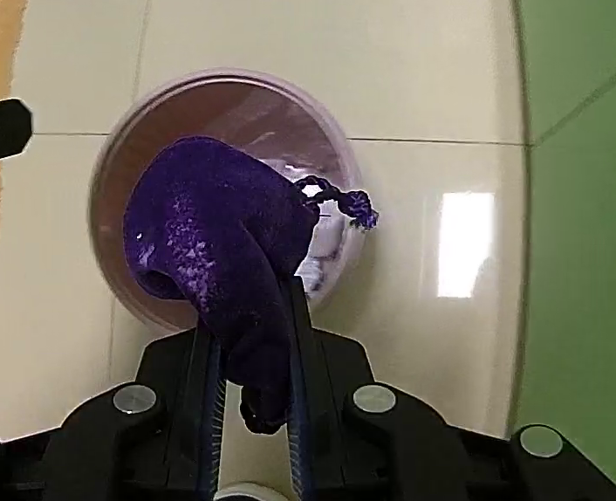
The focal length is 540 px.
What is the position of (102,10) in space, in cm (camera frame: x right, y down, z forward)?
(-27.5, -31.7, 63.2)

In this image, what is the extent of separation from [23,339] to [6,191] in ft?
0.656

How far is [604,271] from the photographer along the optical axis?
12.36 inches

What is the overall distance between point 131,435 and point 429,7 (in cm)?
61.9

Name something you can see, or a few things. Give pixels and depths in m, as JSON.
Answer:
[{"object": "bin", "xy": [162, 106], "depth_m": 0.369}, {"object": "purple pouch", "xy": [219, 236], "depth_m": 0.106}]

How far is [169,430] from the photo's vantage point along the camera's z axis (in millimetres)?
77

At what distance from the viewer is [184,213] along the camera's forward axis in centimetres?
10.8

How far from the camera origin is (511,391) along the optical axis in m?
0.540

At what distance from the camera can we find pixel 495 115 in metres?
0.567

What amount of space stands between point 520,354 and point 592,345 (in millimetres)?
211

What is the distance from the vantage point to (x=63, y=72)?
2.082 feet

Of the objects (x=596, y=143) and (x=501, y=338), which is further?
(x=501, y=338)

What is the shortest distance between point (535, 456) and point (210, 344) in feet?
0.190

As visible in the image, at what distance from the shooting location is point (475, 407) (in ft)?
1.823

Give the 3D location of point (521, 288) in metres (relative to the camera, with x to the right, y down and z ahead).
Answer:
(0.232, 0.047, 0.556)

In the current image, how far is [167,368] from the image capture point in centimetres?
9.0

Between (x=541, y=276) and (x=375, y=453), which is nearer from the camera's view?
(x=375, y=453)

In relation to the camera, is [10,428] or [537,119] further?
[10,428]
